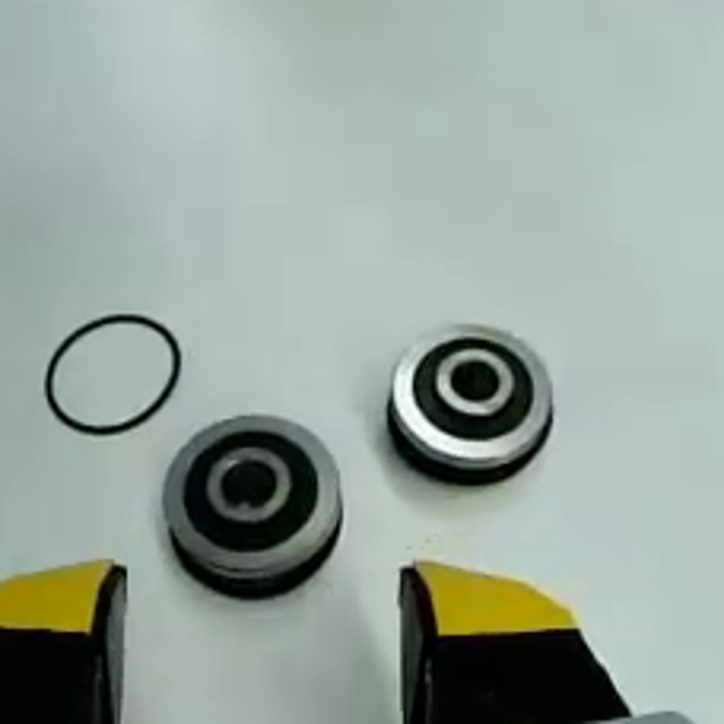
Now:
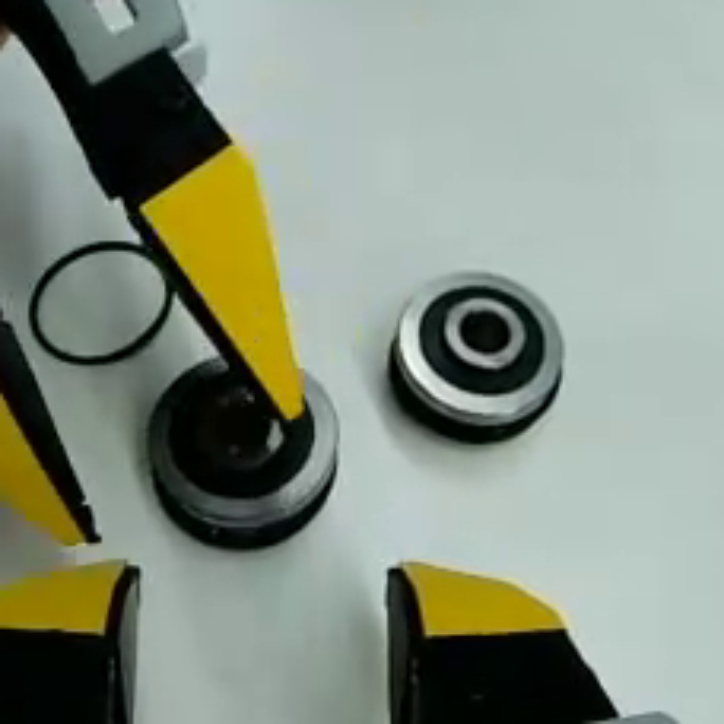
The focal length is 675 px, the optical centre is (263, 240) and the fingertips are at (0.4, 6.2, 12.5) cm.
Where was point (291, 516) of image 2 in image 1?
[300, 564]
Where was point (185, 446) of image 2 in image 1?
[198, 503]
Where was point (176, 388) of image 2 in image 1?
[186, 451]
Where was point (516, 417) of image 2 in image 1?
[509, 459]
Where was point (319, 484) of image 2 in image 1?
[325, 532]
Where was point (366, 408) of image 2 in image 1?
[366, 459]
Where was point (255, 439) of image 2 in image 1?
[263, 494]
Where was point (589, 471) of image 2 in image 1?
[584, 501]
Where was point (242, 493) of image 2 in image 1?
[253, 546]
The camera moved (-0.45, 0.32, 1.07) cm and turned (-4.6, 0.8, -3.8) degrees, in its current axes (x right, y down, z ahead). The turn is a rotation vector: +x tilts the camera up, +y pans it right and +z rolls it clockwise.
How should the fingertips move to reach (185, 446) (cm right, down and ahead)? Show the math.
In image 1: (198, 503)
Lens distortion: too large to triangulate
Estimated depth ≈ 14.0 cm
Right of the camera ≈ -1.7 cm
Down from the camera ≈ 4.4 cm
From the fingertips = (right, down, depth) - fingertips = (-1.7, 4.4, 14.0) - (0.4, 6.2, 12.5) = (-2.1, -1.8, 1.5) cm
Would closing now pinch that exact spot? maybe
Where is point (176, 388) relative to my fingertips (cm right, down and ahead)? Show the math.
In image 1: (186, 451)
Lens distortion: too large to triangulate
Estimated depth ≈ 14.9 cm
Right of the camera = (x - centre x) · depth / focal length = (176 - 263) · 14.9 / 675 = -1.9 cm
Down from the camera = (y - centre y) · depth / focal length = (388 - 240) · 14.9 / 675 = 3.3 cm
From the fingertips = (right, down, depth) - fingertips = (-1.9, 3.3, 14.9) - (0.4, 6.2, 12.5) = (-2.3, -2.9, 2.4) cm
Would closing now pinch that exact spot? no
